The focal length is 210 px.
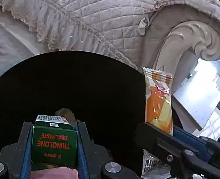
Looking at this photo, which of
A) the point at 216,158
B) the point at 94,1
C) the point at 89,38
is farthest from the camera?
the point at 89,38

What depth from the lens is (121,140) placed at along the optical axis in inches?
11.82

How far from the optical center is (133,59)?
63.5 cm

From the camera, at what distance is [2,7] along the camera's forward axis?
0.904 meters

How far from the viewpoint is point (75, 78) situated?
26.2 cm

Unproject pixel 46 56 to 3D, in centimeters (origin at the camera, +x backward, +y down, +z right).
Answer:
(-21.3, -3.6, -6.8)

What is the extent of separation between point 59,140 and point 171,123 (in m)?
0.095

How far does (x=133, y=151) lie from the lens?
281 mm

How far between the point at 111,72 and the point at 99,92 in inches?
1.45

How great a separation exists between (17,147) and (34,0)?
0.844 meters

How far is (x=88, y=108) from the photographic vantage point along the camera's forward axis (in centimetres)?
30.2

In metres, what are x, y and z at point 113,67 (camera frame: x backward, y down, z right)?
(-0.253, -0.026, 0.005)

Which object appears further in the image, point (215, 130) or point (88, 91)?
point (215, 130)

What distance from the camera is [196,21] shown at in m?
0.497

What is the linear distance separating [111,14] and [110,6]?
26 mm

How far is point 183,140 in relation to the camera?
15.4cm

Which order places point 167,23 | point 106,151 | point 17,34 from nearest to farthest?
point 106,151, point 167,23, point 17,34

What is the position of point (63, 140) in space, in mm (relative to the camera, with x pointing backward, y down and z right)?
(-105, 27, -24)

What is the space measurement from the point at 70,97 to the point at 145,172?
170mm

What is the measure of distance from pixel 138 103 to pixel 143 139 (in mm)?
109

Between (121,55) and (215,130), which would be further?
(215,130)

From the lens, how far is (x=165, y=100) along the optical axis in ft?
0.542

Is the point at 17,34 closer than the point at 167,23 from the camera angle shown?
No
